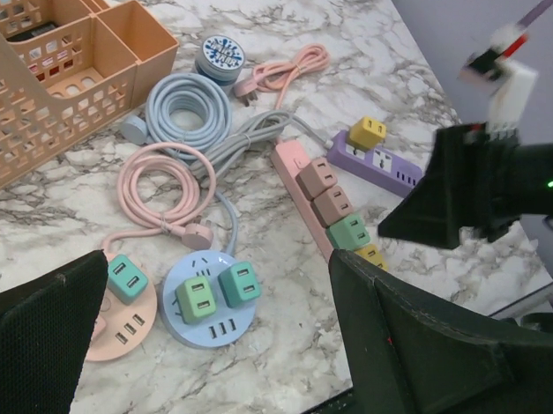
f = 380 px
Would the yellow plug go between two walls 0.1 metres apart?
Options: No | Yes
Yes

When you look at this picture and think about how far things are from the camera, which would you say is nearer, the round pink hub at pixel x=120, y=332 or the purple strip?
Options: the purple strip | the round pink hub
the round pink hub

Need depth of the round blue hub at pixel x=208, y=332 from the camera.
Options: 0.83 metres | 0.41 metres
0.41 metres

